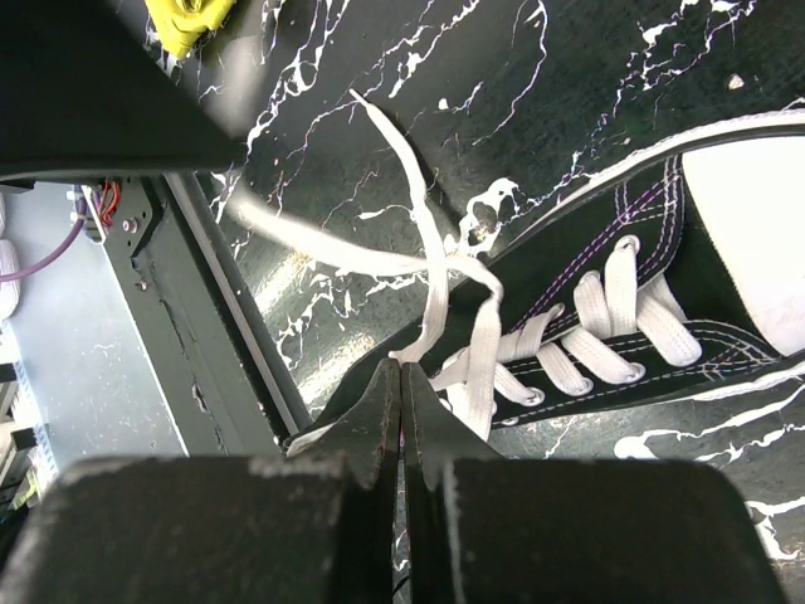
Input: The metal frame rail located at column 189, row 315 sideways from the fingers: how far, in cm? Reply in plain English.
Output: The left/right displacement of the metal frame rail located at column 189, row 315 relative to the tool tip is 18.0 centimetres to the left.
